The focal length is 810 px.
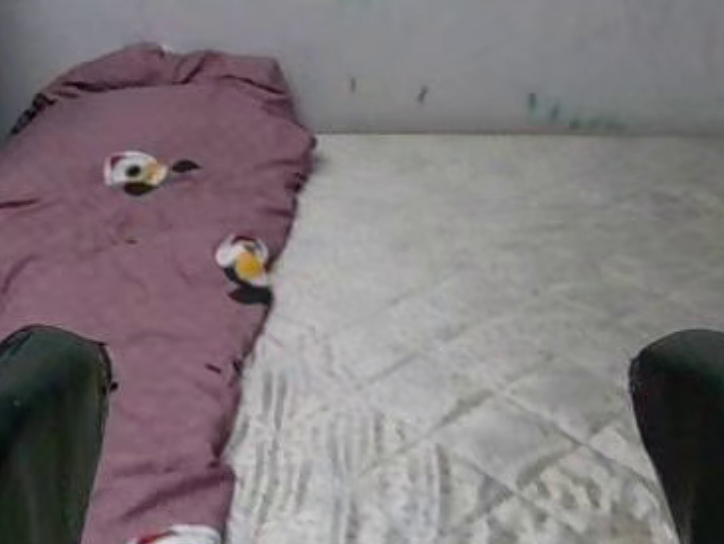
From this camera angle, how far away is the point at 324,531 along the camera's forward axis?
0.638 m

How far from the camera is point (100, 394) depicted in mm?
98

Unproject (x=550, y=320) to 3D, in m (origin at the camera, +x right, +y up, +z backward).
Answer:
(0.205, -0.054, -0.897)

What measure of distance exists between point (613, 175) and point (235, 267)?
62.6cm

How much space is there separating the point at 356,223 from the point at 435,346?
1.003 feet

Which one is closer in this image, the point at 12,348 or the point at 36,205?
the point at 12,348

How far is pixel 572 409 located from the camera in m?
0.767

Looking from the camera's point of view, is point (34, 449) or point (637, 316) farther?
point (637, 316)

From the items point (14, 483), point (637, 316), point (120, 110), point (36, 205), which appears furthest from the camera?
point (120, 110)

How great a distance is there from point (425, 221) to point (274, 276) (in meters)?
0.245

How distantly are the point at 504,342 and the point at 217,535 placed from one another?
38.2 cm

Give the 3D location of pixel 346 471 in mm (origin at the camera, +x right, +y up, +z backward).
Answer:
(-14, -173, -696)

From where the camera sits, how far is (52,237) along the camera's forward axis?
101.9cm

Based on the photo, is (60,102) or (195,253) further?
(60,102)

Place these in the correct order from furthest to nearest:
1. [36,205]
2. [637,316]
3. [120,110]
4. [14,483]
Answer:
1. [120,110]
2. [36,205]
3. [637,316]
4. [14,483]

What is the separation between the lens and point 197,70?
4.403 ft

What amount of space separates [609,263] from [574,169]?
0.966 feet

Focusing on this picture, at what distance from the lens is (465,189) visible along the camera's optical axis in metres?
1.204

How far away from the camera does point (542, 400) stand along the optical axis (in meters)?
0.779

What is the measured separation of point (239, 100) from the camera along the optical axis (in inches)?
50.51

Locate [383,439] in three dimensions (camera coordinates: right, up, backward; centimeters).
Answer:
(1.9, -15.3, -73.2)

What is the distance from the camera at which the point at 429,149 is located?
134.7cm

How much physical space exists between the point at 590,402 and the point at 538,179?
53.2 centimetres
